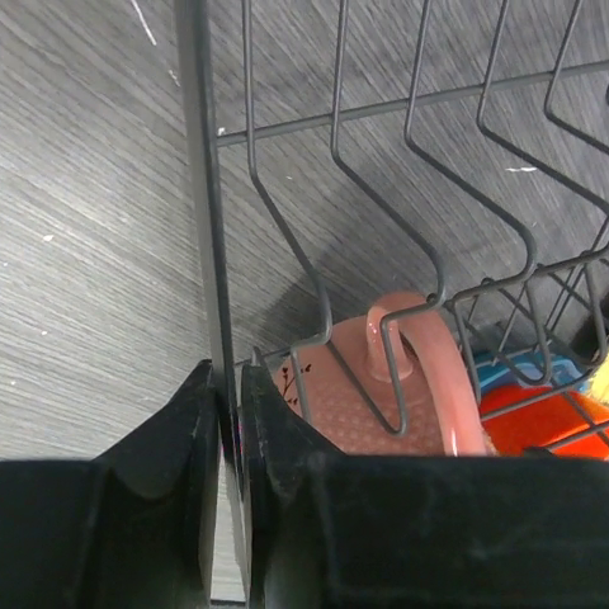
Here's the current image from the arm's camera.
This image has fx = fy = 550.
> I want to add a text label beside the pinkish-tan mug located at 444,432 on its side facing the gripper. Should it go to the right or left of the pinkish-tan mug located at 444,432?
left
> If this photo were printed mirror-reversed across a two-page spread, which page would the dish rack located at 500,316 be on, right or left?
left
